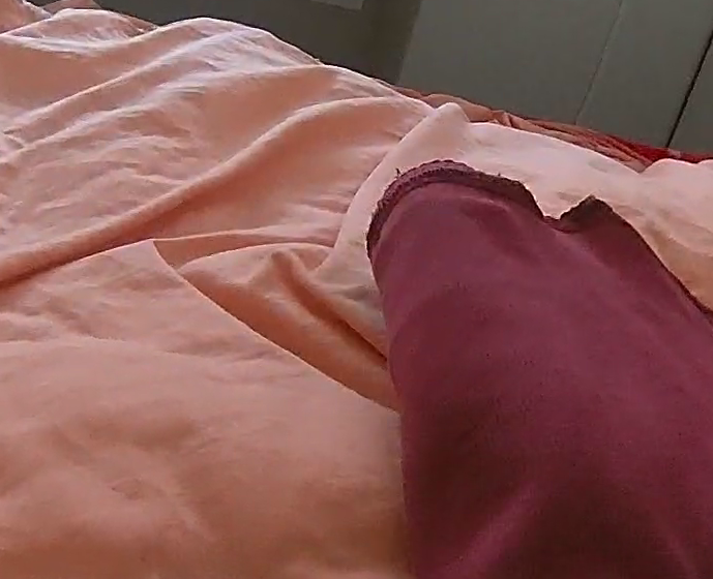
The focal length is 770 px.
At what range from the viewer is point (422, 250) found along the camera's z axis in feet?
0.728

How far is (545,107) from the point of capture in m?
1.869

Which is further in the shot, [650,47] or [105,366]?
[650,47]

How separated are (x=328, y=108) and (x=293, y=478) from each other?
40.4 centimetres

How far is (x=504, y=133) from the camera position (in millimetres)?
681

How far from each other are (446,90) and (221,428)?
1.716 m

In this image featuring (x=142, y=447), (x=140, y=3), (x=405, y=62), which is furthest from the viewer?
(x=140, y=3)

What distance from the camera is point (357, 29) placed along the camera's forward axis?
2.233 meters

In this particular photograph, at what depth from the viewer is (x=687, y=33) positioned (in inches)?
71.30

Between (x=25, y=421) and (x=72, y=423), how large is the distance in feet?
0.047

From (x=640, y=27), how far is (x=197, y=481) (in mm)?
1908

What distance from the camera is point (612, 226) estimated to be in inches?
10.66

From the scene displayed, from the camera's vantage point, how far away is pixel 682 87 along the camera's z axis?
1.884 metres

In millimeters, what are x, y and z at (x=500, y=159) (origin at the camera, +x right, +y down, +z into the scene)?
(104, -98, 571)

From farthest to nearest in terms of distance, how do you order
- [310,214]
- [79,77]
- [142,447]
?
[79,77]
[310,214]
[142,447]

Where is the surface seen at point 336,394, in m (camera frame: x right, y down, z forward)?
(-0.006, 0.031, 0.234)

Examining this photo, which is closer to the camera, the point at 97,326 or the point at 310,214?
the point at 97,326

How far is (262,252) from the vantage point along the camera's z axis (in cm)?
33.4

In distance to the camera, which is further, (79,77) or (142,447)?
(79,77)

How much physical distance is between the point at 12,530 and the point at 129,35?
611 millimetres

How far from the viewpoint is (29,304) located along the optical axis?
278mm

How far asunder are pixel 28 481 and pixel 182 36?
545 millimetres

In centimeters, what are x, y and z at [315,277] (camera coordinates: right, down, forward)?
(-1.6, -0.5, 30.2)
